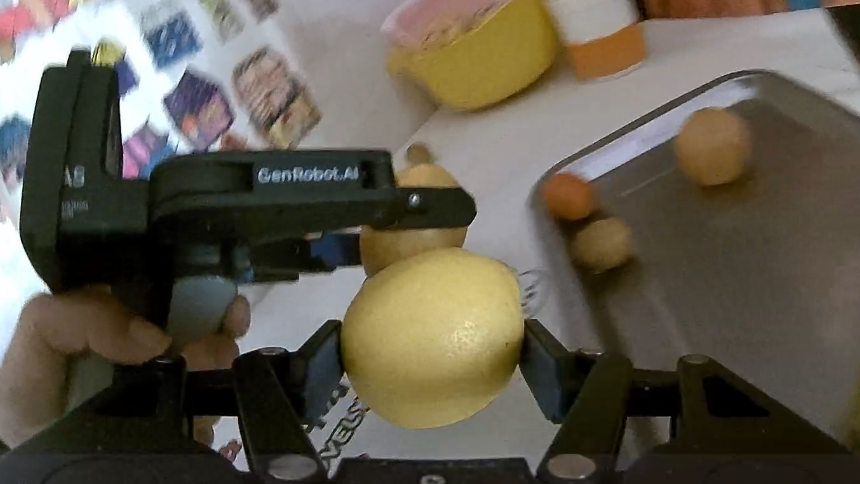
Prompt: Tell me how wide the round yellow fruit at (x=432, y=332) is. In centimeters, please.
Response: Around 4.8 centimeters across.

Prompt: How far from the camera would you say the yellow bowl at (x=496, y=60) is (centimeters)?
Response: 45.4 centimeters or so.

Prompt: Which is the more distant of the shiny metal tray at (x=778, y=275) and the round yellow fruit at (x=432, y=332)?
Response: My answer is the shiny metal tray.

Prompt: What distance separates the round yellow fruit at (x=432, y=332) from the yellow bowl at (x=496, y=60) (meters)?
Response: I'd say 0.393 meters.

